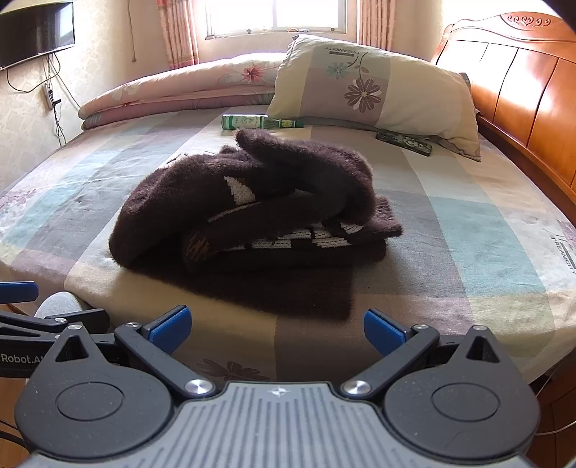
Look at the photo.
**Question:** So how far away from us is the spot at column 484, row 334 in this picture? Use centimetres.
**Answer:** It's roughly 7.6 centimetres from the lens.

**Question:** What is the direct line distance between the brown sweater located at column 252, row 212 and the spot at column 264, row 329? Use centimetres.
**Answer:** roughly 13.1 centimetres

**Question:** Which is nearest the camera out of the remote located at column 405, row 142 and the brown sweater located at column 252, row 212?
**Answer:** Going with the brown sweater.

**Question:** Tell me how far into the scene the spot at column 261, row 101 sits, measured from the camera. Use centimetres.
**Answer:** About 103.4 centimetres.

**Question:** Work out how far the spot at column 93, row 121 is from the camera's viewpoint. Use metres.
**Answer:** That's 1.220 metres.

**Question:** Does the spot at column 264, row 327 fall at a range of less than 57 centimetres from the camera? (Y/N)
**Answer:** Y.

